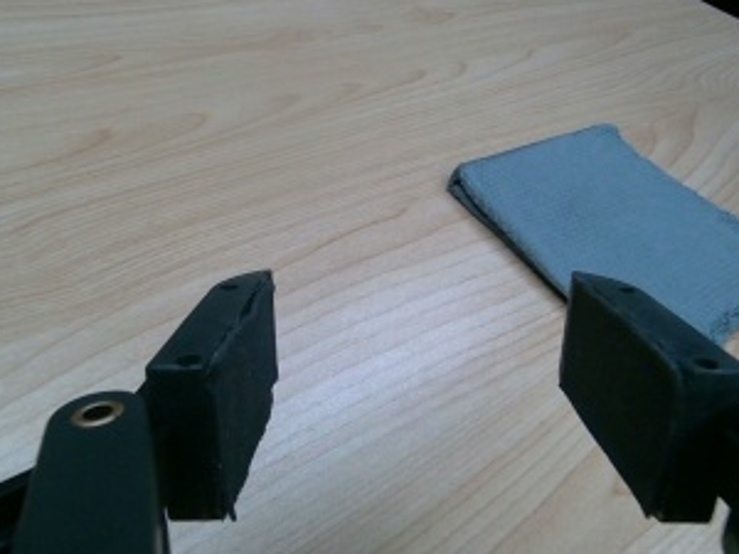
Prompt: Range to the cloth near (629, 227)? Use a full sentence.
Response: The distance between the camera and the cloth near (629, 227) comes out to 23.8 centimeters.

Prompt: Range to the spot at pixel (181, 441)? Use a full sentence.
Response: The distance between the camera and the spot at pixel (181, 441) comes out to 7.0 centimeters.

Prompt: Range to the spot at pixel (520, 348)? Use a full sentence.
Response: The distance between the camera and the spot at pixel (520, 348) comes out to 18.6 centimeters.

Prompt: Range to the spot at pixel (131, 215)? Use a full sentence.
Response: The distance between the camera and the spot at pixel (131, 215) comes out to 19.6 centimeters.

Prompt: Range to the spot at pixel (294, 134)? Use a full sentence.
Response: The distance between the camera and the spot at pixel (294, 134) comes out to 24.9 centimeters.

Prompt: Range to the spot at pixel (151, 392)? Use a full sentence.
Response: The distance between the camera and the spot at pixel (151, 392) comes out to 6.8 centimeters.

